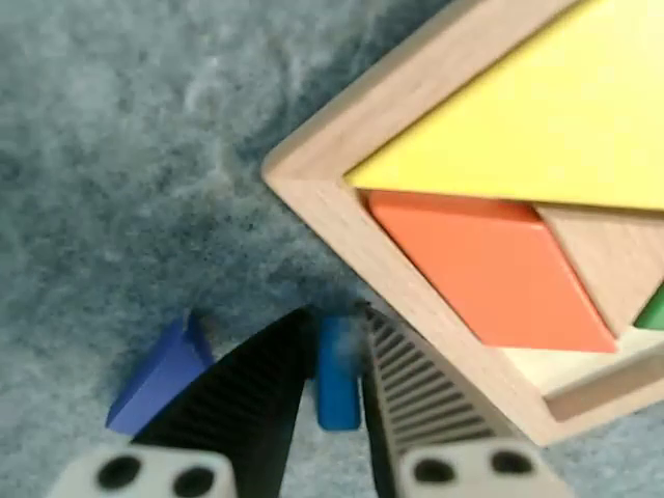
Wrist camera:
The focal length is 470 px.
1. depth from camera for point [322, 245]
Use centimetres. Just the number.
10.2
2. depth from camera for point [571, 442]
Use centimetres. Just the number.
14.8
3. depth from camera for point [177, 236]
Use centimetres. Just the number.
10.0
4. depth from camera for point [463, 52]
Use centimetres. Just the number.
7.4
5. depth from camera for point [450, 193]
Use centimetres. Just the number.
9.0
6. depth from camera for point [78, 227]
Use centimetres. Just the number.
9.8
